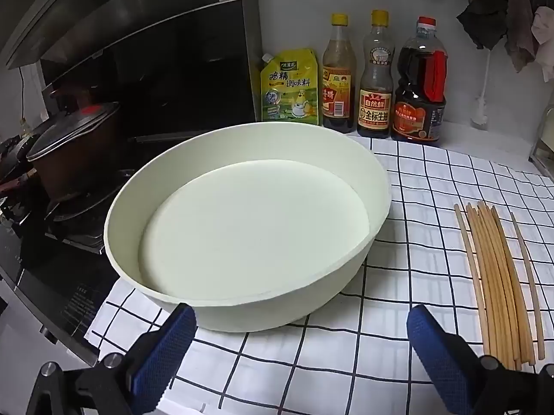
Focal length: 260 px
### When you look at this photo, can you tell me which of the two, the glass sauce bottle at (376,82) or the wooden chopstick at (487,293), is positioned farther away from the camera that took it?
the glass sauce bottle

